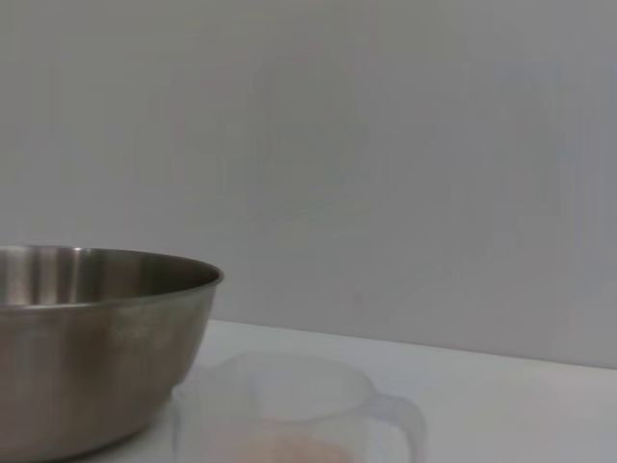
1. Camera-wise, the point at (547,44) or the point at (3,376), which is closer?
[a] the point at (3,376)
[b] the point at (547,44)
a
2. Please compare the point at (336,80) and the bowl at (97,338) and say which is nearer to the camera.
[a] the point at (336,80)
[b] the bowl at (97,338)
b
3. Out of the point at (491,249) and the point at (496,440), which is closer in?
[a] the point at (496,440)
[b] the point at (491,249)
a
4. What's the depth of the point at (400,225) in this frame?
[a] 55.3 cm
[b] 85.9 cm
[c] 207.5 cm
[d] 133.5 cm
a
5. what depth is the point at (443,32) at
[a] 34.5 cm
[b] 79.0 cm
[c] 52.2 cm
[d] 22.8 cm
c
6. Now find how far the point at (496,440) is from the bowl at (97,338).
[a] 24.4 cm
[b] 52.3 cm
a
